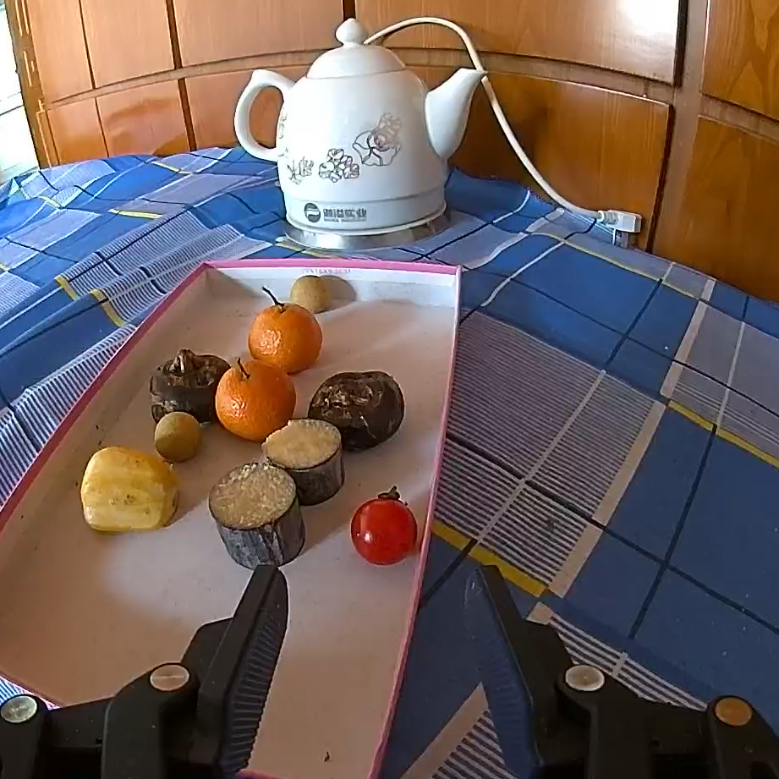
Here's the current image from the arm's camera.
Of the yellow fruit seen at (130, 491) and the cherry tomato seen at (384, 529), how many sit further right in the photo than the cherry tomato seen at (384, 529): one or none?
Answer:
none
Turning the photo upside down by spinning it 180 degrees, on which side would the yellow fruit seen at (130, 491) appear, left or right?
Answer:
right
